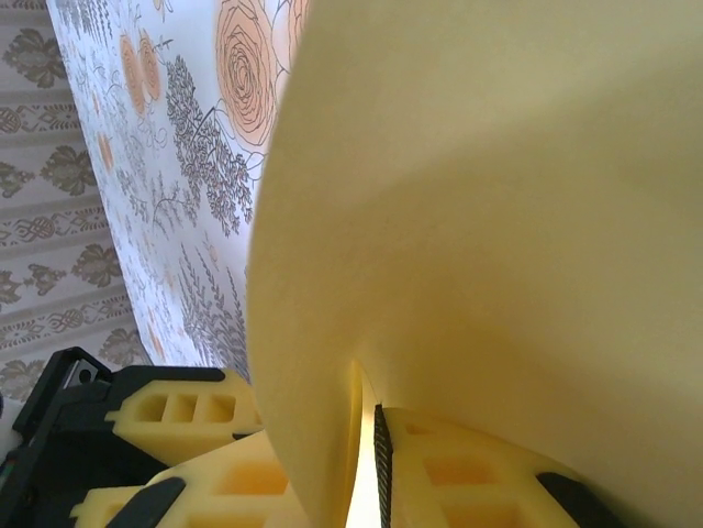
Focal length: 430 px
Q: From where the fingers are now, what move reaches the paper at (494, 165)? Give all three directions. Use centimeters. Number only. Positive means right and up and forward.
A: +1.8, +5.9, -1.2
